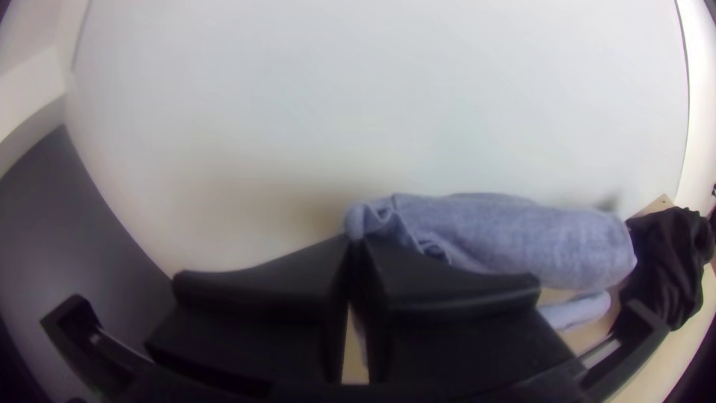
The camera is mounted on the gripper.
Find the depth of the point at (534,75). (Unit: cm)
Roughly 32.0 centimetres.
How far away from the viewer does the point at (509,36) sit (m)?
It's 0.300 metres away.
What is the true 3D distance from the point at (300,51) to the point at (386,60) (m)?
Best guess: 0.139 metres.
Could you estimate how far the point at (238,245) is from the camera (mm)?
Roughly 687 millimetres.
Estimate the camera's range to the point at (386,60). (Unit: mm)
About 360 millimetres from the camera.
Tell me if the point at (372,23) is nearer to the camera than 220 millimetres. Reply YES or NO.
NO.
